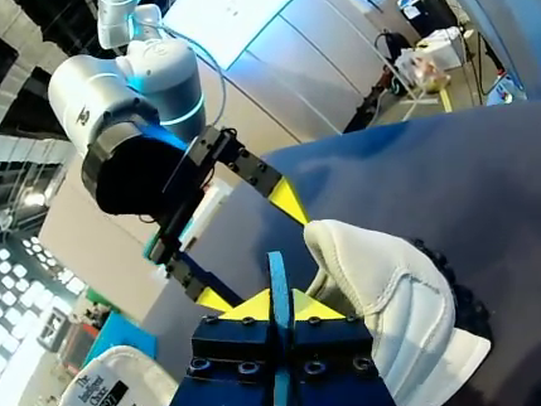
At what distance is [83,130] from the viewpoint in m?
0.211

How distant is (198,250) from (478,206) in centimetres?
76.8

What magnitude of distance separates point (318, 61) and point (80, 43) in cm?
534.2

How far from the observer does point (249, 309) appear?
9.7cm

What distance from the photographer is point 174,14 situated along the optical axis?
4.711 ft

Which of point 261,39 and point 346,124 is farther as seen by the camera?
point 346,124

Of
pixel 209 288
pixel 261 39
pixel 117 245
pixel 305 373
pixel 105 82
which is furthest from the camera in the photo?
pixel 117 245

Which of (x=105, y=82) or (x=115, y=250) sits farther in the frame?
(x=115, y=250)

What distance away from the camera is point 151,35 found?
467 mm

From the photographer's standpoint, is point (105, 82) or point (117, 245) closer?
point (105, 82)

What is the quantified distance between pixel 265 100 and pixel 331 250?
212.9cm

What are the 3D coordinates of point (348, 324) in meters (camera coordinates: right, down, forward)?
(0.026, 0.042, 0.083)

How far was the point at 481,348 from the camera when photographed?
0.324 ft

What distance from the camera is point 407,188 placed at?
9.96 inches

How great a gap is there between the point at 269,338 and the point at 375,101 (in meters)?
2.623

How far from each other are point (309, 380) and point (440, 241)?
0.176 meters

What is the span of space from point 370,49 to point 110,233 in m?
3.061

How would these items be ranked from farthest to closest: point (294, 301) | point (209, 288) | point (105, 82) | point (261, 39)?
point (261, 39) → point (105, 82) → point (209, 288) → point (294, 301)

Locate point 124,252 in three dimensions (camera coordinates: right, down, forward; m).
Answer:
(-1.351, 0.472, 2.173)

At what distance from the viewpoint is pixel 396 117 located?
1877 mm

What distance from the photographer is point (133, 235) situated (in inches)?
85.54

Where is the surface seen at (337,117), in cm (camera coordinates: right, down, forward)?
(60.5, -77.1, 228.3)

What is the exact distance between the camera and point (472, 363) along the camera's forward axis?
0.322ft
